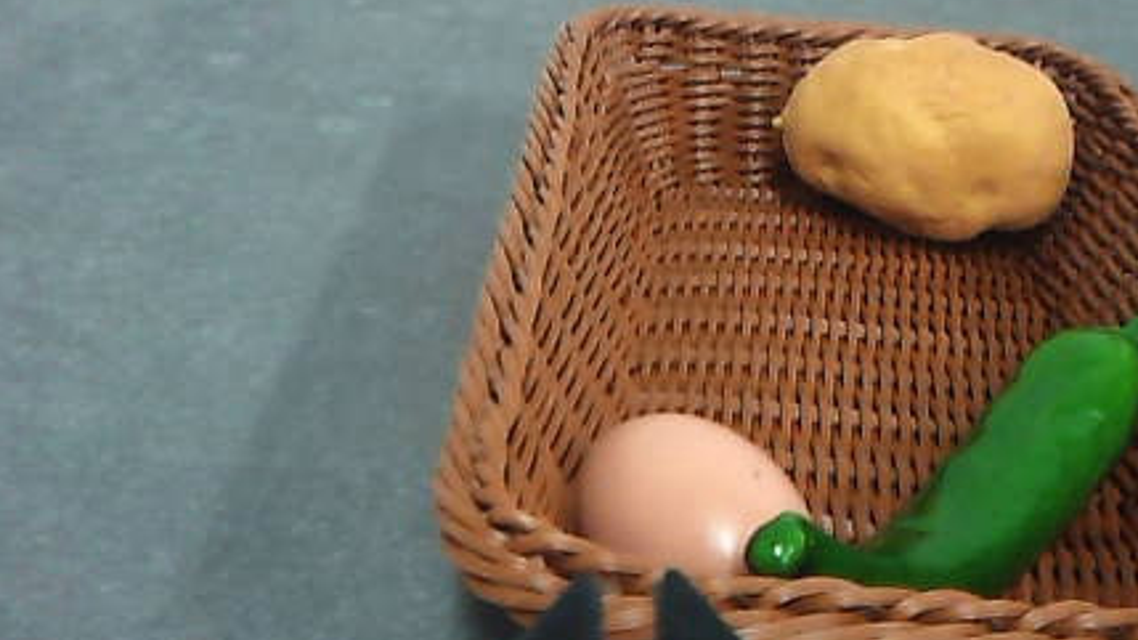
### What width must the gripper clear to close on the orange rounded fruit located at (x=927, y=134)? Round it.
Roughly 9 cm.

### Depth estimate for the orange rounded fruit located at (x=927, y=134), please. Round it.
Approximately 37 cm.

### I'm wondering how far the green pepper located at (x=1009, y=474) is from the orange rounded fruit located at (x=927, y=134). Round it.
Roughly 14 cm in a straight line.

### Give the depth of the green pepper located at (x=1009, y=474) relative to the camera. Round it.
Roughly 27 cm.

